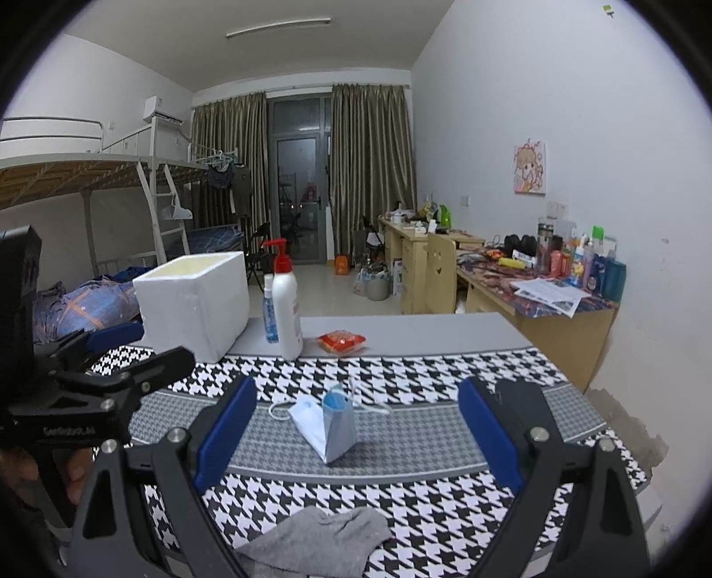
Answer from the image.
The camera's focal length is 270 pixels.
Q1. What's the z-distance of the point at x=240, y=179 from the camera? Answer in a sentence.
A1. The camera sees the point at x=240, y=179 at a depth of 3.10 metres.

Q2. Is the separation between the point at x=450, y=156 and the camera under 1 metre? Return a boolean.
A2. False

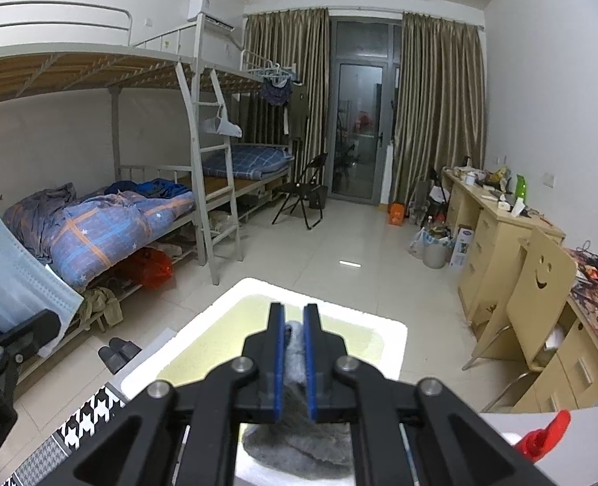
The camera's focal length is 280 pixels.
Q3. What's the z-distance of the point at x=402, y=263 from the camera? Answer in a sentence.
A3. The camera sees the point at x=402, y=263 at a depth of 2.24 metres.

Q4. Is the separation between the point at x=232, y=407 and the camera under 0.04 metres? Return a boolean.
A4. False

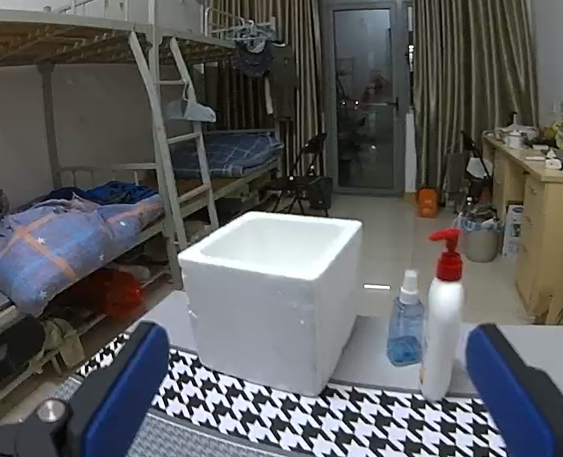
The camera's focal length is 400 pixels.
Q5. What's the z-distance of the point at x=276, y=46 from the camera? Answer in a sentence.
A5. The camera sees the point at x=276, y=46 at a depth of 3.35 metres.

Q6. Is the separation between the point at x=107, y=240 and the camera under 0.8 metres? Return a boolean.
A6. False

